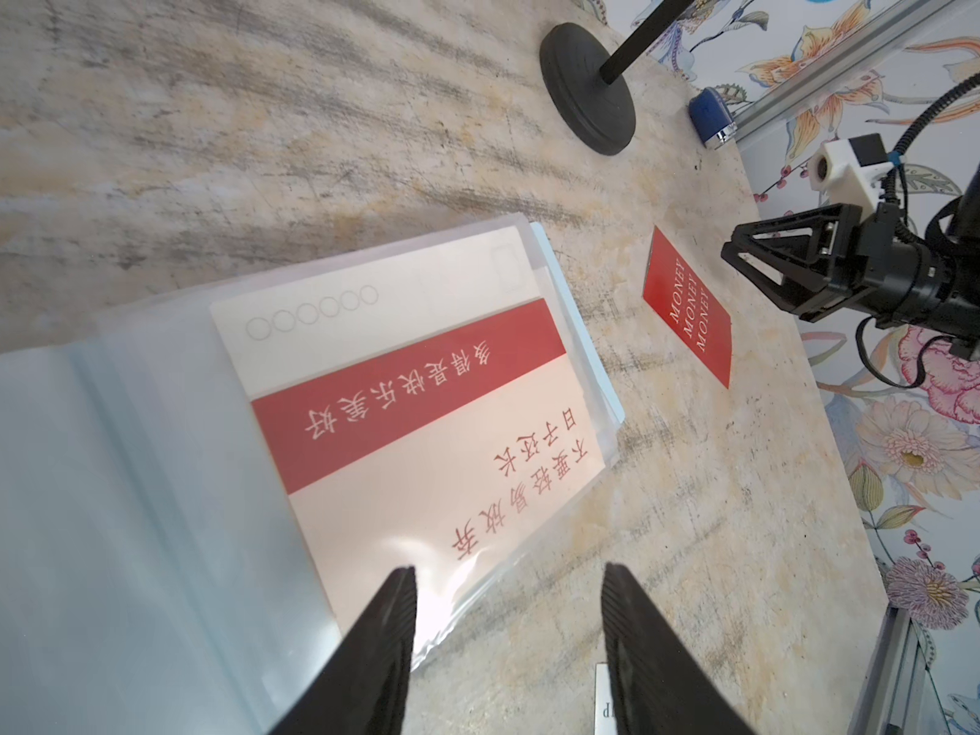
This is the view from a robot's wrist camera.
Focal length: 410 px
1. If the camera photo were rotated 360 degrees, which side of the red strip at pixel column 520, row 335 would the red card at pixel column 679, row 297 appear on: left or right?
right
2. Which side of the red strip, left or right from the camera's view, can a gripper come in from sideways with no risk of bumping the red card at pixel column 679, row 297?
left
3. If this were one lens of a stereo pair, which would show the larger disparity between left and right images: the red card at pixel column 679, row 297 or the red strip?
the red strip
